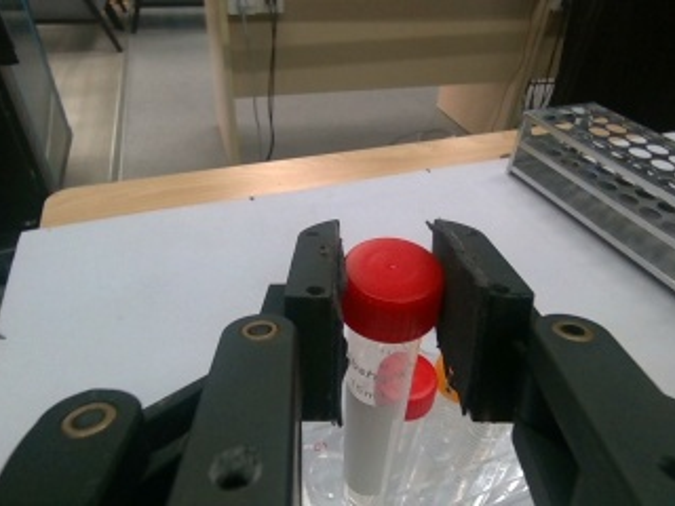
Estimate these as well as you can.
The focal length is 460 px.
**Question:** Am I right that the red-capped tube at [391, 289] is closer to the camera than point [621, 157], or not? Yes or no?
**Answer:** yes

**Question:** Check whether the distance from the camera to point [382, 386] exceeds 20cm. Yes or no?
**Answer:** no

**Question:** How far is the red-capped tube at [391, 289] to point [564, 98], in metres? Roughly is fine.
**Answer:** 1.63m

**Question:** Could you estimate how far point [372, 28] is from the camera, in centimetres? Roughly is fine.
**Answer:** 152cm

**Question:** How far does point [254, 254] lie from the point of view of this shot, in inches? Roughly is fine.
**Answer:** 15in

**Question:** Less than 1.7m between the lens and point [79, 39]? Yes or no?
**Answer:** no

